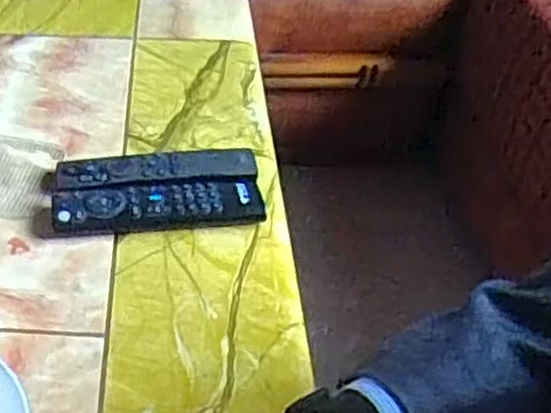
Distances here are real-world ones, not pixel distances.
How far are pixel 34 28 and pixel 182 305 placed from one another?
1.473 ft

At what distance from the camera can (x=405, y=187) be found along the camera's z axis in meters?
1.371

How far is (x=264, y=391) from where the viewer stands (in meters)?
0.477

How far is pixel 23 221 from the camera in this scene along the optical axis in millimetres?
558

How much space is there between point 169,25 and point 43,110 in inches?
8.50

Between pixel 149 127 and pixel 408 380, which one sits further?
pixel 149 127

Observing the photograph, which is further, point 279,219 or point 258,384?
point 279,219

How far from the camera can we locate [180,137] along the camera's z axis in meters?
0.681

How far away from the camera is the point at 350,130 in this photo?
1.403 m

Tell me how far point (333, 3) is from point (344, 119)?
210mm

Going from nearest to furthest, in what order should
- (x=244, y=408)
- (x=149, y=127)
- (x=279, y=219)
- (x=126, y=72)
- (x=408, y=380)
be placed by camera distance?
(x=408, y=380) → (x=244, y=408) → (x=279, y=219) → (x=149, y=127) → (x=126, y=72)

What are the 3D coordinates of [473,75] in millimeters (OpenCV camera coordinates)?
(303, -206, 1287)

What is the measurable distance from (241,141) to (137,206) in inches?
5.94

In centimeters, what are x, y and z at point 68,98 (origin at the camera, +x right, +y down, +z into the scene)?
(-19.7, -10.3, 70.8)

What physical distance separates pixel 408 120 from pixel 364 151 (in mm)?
92

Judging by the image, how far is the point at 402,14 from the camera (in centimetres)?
132.5

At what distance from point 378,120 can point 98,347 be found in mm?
971

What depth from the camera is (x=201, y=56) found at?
80.3 centimetres

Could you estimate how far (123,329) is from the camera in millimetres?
496

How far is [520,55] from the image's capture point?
3.711ft

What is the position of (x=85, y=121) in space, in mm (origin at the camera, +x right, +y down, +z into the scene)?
(-174, -78, 681)

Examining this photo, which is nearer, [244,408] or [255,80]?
[244,408]

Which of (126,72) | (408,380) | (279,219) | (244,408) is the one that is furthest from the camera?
(126,72)
